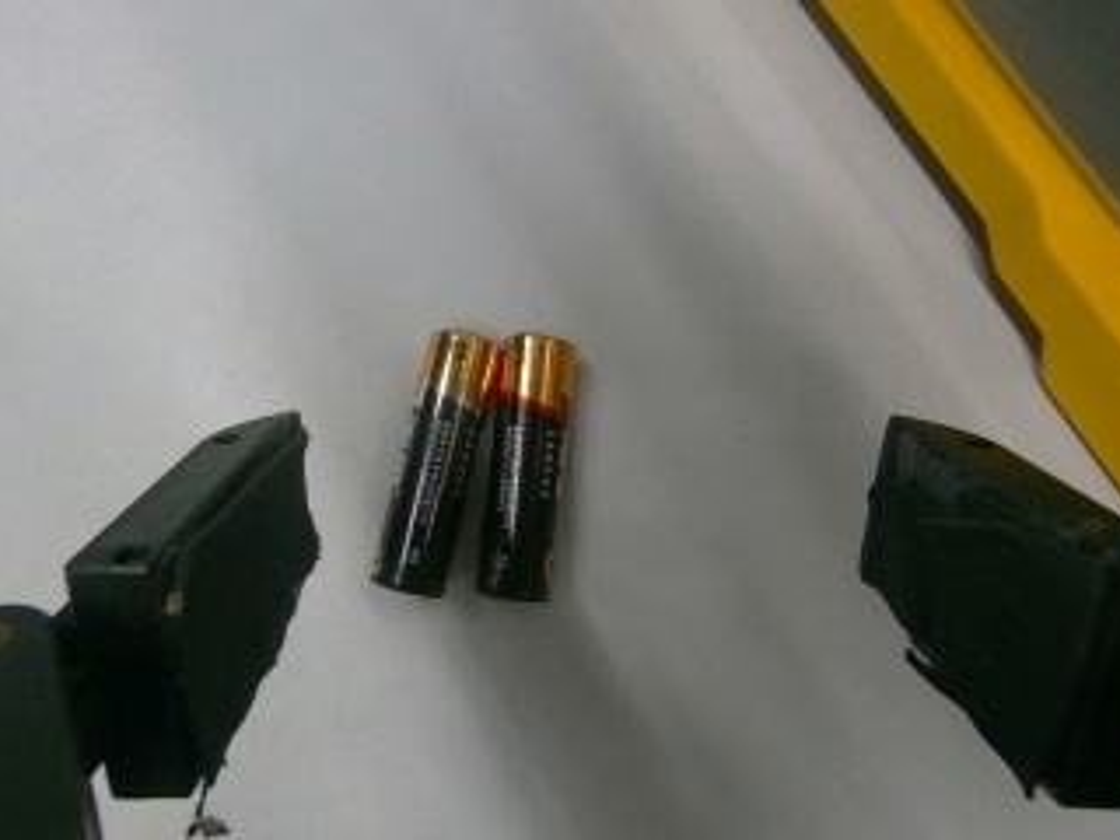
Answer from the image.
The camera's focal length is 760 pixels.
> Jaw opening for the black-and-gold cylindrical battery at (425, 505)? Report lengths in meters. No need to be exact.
0.01 meters.
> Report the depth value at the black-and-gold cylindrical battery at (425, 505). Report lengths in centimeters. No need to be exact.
14 centimeters.
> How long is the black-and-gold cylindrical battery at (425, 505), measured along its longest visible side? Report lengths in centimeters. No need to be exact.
5 centimeters.
